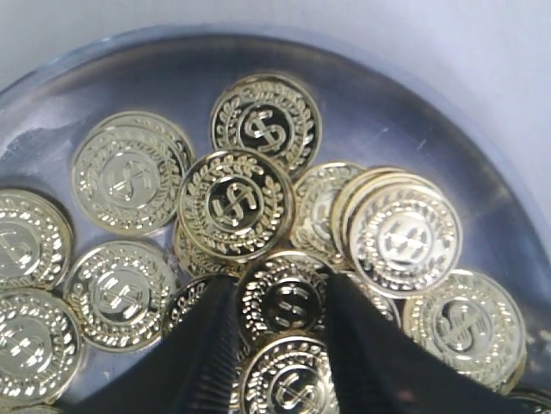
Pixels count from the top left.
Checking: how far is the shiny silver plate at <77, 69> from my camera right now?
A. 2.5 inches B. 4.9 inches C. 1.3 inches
B
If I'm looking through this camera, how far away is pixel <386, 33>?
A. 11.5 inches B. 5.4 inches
B
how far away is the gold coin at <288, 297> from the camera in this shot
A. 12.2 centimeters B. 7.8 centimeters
A
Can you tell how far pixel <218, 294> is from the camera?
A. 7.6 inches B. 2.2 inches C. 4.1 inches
C
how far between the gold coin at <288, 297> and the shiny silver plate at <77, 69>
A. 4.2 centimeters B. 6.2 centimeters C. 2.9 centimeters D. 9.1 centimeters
D
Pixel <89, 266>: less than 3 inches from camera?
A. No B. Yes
A
